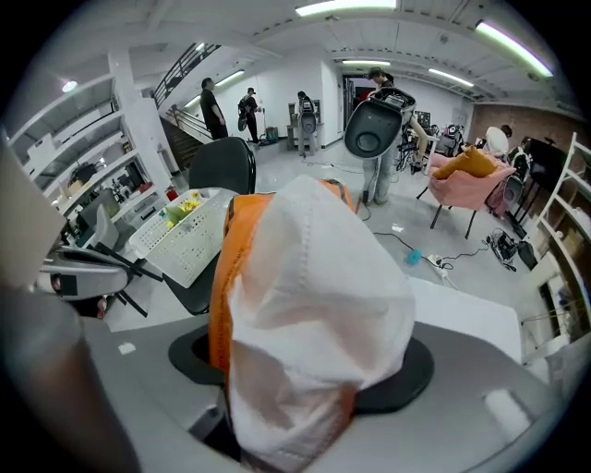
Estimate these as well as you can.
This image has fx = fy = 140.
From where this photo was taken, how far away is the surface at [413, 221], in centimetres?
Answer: 113.7 centimetres
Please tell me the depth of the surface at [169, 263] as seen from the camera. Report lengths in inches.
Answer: 13.5 inches
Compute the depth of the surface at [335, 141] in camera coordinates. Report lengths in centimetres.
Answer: 404.5 centimetres
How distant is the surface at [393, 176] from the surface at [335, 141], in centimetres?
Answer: 318.3 centimetres
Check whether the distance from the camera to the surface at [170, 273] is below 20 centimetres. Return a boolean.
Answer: false
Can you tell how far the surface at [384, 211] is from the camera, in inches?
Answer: 50.3 inches
